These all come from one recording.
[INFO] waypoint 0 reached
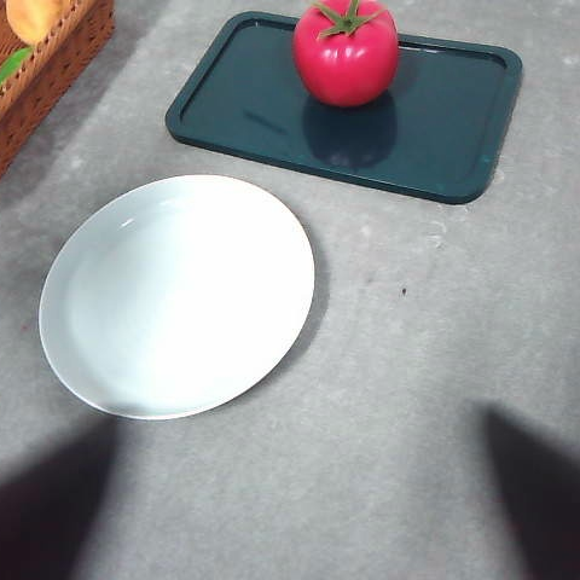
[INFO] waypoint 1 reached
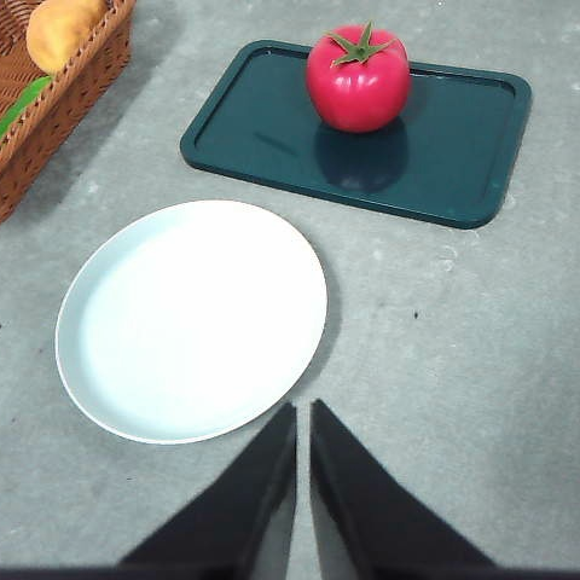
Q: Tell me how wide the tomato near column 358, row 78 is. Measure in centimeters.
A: 7.8
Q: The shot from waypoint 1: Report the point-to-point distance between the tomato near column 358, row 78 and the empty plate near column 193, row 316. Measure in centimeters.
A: 21.0
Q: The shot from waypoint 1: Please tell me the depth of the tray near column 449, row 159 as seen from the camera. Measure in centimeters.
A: 42.3
